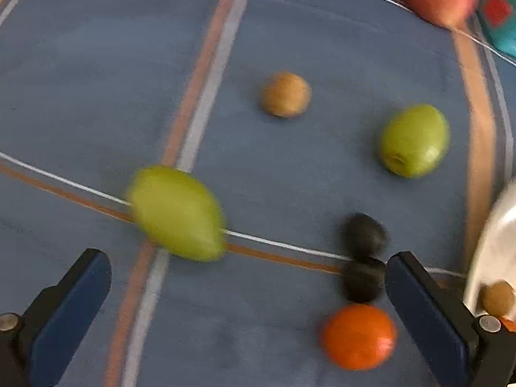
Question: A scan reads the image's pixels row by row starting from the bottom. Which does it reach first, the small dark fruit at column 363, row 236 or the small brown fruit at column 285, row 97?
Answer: The small dark fruit.

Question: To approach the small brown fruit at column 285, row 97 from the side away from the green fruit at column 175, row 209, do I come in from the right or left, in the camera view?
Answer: Right.

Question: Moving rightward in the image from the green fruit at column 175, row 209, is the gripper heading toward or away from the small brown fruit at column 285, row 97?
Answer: Toward.

